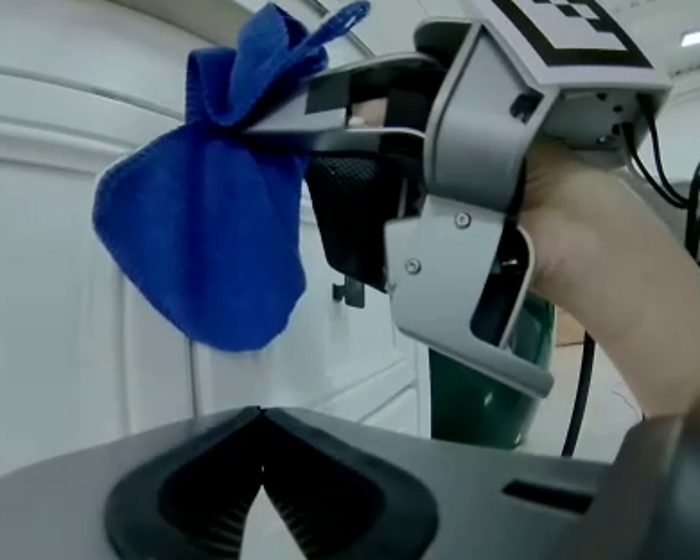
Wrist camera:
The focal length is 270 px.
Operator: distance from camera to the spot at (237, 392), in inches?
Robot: About 5.3in.
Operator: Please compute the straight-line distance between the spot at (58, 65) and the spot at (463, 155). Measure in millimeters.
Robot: It's about 211mm.
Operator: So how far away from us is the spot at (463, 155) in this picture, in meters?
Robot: That's 0.092m.
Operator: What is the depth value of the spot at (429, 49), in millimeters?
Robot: 104mm.
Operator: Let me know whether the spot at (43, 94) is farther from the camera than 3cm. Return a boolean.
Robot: true
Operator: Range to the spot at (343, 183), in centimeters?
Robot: Roughly 12.6cm.
